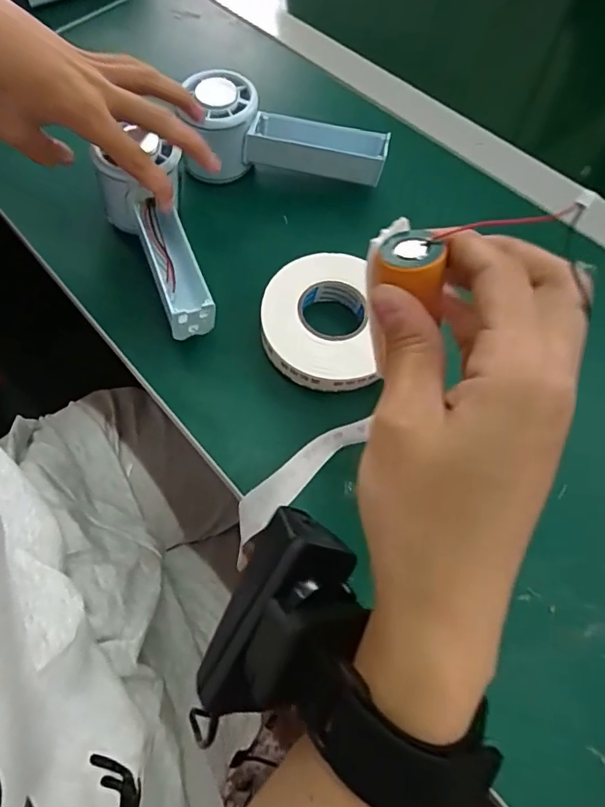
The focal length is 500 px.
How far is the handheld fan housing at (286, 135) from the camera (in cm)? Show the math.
Edges: (197, 130), (389, 134)
Actual size ~ 13.9 cm
Size in the image = sqrt((389 - 197)**2 + (134 - 130)**2) = 192 px
Distance = focal length * actual size / size in the image = 500 * 13.9 / 192 = 36.2 cm
